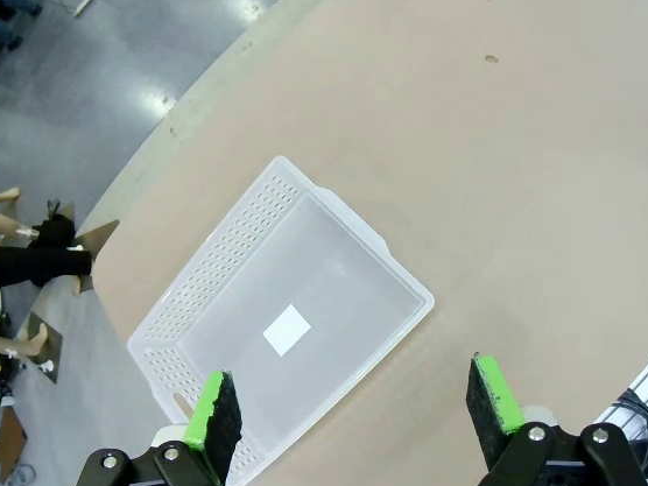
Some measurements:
Is the basket located at <227, 253> or the surface at <194, 434> the nearer one? Use a full sentence.
Checking the basket located at <227, 253> against the surface at <194, 434>, the one with less depth is the surface at <194, 434>.
Could you estimate how far the surface at <86, 374> is from the camera (inches)? Use a full sentence.
By my estimate, the surface at <86, 374> is 67.1 inches from the camera.
Could you work out the distance between the surface at <416, 217> and the basket located at <227, 253> (inches)? Use a full sentence.
Going straight from the surface at <416, 217> to the basket located at <227, 253> covers 8.3 inches.
Tell me the distance from the viewpoint to the surface at <416, 217>. In inches, please. Use a full sentence.
From the viewpoint of this photo, the surface at <416, 217> is 17.0 inches away.
Distance from camera to the surface at <442, 234>: does it exceed 24 inches? Return a boolean.
false
If you stretched a string from the surface at <442, 234> straight to the surface at <4, 239>, how long would it be (inches)? Use a full sentence.
Taking depth into account, the surface at <442, 234> and the surface at <4, 239> are 82.8 inches apart.
Can you see whether the surface at <4, 239> or the surface at <642, 63> is farther from the camera? Use a full sentence.
Measured from the camera, the farther of the surface at <4, 239> and the surface at <642, 63> is the surface at <4, 239>.
What distance is there between the surface at <86, 374> and the surface at <571, 268> (inches)? Use a full sentence.
As the crow flies, the surface at <86, 374> to the surface at <571, 268> is 78.7 inches.
